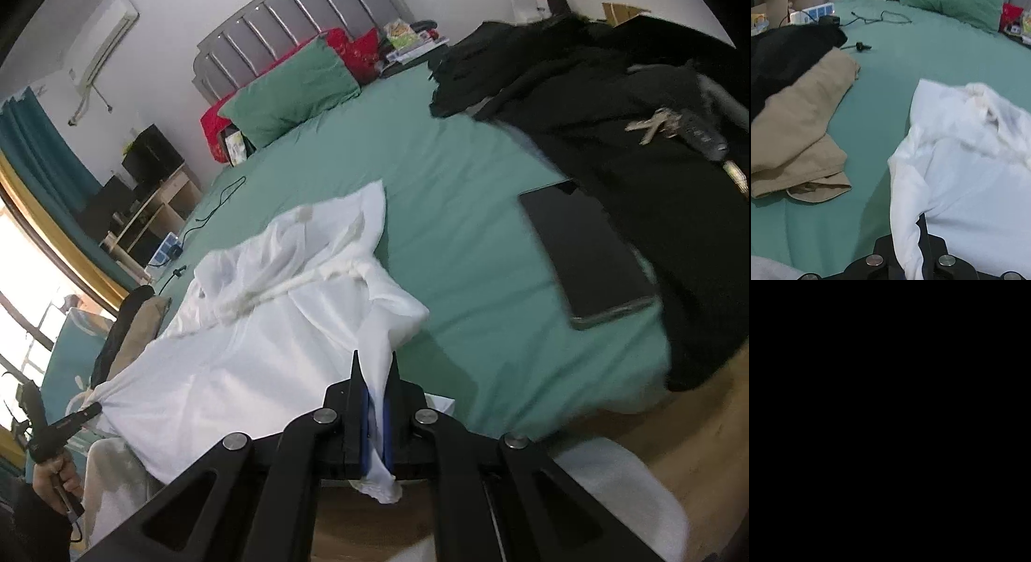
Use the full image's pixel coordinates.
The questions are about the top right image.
What distance is pixel 763,60 from the camera at?

27.9 cm

the depth at the white shirt near 997,199?

18.5 cm

What depth would a depth sensor at the camera report for the teal-green bed near 928,52?

58.3 cm

